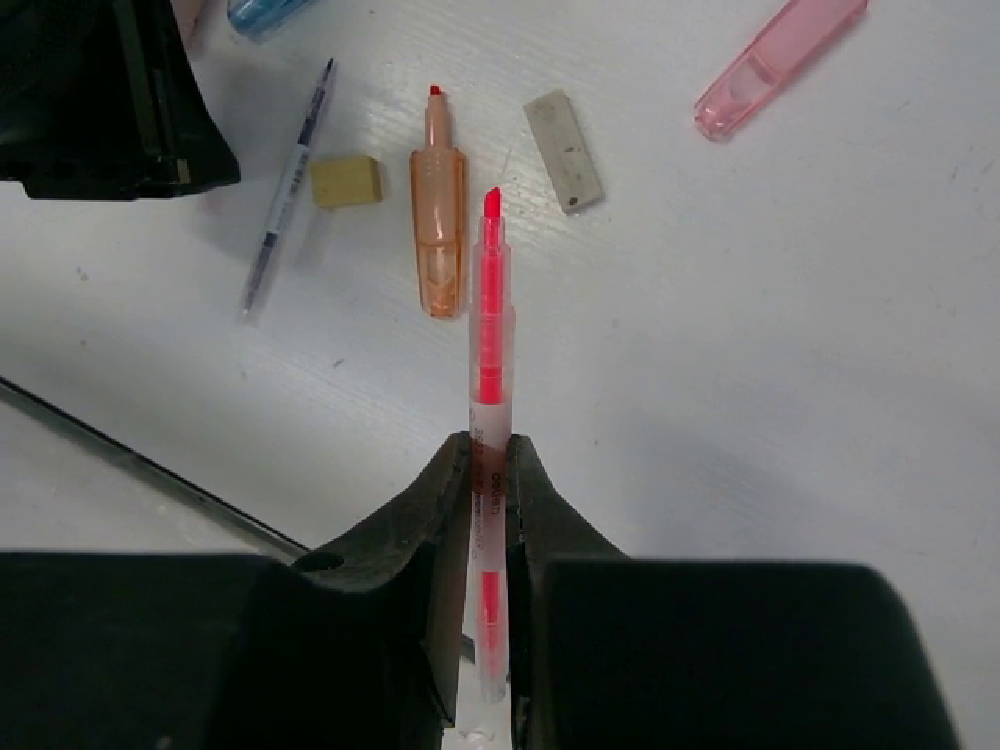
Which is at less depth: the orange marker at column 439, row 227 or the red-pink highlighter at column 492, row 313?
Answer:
red-pink highlighter
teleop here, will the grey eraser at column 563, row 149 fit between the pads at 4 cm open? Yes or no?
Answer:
yes
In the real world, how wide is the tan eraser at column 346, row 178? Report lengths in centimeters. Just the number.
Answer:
2.4
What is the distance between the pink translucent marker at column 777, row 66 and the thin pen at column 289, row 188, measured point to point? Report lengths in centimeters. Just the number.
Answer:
24.6
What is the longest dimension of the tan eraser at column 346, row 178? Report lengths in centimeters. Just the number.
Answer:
3.6
